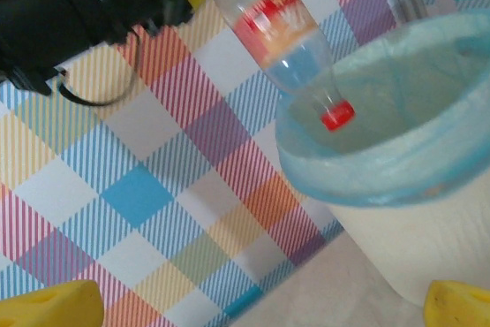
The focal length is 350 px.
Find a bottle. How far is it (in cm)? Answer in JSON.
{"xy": [259, 3], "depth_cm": 27.6}
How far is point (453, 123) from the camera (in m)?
0.279
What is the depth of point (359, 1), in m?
0.616
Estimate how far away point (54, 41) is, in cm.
22.9
